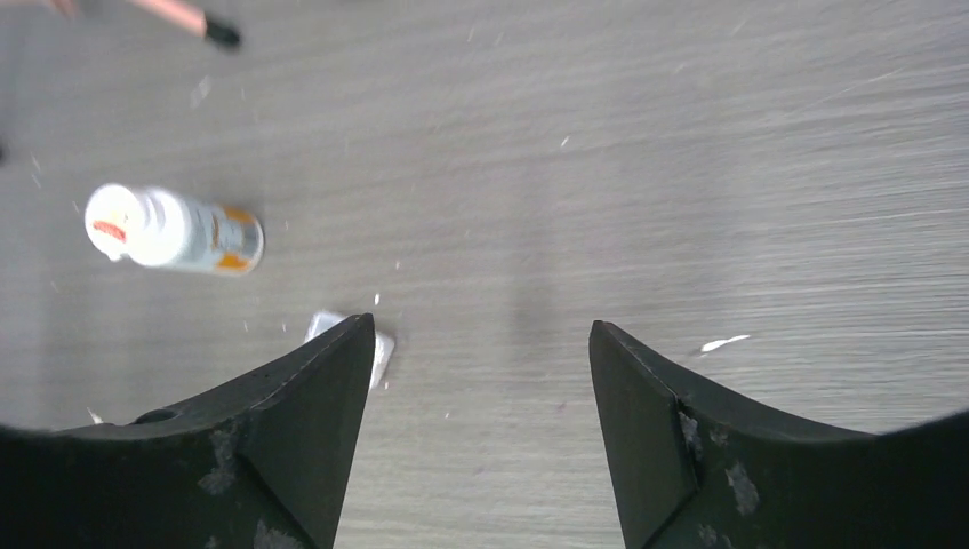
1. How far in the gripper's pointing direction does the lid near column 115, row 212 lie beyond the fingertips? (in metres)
0.133 metres
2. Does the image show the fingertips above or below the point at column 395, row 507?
Above
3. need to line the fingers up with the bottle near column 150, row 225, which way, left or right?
Left
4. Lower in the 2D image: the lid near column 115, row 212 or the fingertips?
The fingertips
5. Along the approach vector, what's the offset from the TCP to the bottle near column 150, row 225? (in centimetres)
13.2 centimetres
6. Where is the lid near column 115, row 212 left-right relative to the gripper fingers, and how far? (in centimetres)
22.0 centimetres to the left
